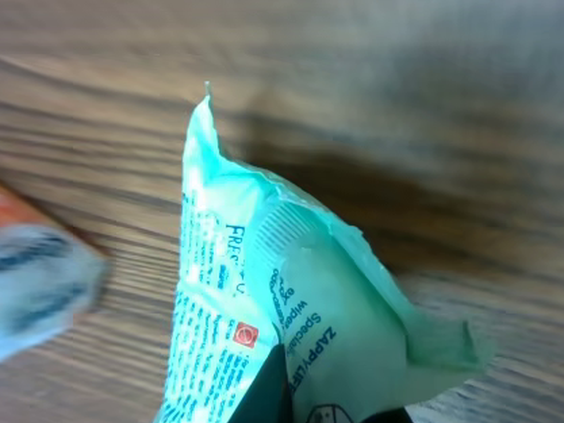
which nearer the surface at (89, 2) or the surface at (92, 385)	The surface at (89, 2)
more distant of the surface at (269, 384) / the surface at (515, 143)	The surface at (515, 143)
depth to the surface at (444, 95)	10.4cm
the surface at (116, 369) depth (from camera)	16.1cm
